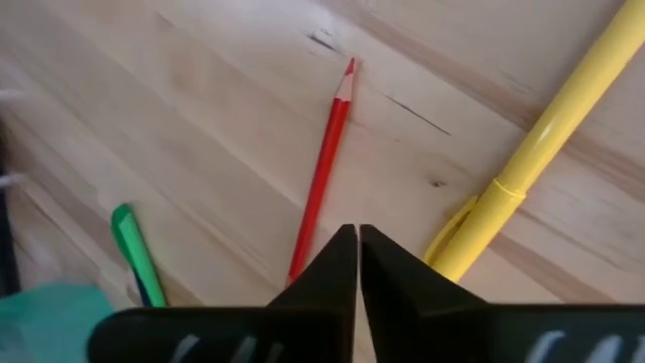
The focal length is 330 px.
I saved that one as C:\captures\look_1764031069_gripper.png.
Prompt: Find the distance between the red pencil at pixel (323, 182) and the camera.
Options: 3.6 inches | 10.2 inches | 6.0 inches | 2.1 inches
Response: 6.0 inches

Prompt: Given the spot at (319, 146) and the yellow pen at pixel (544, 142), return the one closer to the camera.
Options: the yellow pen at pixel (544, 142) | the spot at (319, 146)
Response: the yellow pen at pixel (544, 142)

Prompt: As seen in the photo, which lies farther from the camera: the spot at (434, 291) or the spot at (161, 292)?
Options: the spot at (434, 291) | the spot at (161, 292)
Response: the spot at (161, 292)

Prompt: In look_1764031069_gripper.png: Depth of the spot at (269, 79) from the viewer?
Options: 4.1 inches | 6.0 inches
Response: 6.0 inches

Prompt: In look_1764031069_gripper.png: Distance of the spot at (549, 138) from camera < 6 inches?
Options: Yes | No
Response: Yes

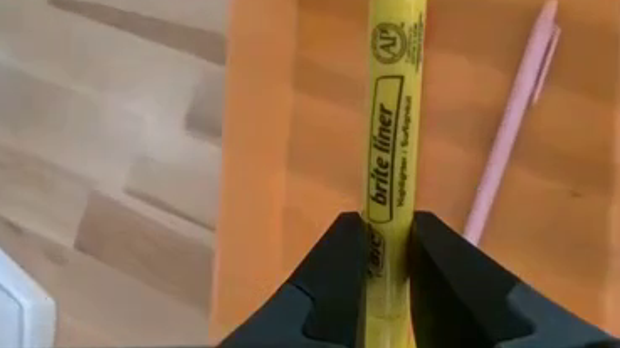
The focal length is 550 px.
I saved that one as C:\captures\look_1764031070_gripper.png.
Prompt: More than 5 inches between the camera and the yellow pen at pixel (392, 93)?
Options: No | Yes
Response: No

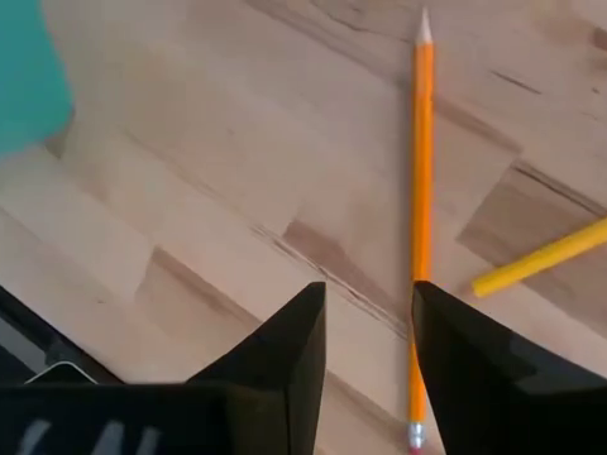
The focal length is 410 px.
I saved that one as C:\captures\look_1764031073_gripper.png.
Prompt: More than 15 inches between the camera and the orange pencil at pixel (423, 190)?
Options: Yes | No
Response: No

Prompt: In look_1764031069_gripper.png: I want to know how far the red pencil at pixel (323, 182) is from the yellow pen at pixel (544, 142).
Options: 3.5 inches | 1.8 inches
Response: 3.5 inches

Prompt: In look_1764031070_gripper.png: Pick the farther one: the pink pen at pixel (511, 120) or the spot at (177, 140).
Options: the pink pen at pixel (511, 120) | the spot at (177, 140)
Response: the spot at (177, 140)

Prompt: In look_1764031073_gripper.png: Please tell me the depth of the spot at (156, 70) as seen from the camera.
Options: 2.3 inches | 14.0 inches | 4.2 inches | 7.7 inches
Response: 7.7 inches

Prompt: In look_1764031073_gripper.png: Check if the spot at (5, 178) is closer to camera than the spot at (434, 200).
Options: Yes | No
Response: No

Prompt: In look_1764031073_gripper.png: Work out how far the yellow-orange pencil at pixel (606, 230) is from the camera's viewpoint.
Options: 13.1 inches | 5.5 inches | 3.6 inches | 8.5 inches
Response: 5.5 inches

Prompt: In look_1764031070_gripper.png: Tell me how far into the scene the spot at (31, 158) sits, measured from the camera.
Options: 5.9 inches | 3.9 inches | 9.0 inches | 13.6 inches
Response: 13.6 inches

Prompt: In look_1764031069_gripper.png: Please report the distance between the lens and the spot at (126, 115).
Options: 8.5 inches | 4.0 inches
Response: 8.5 inches

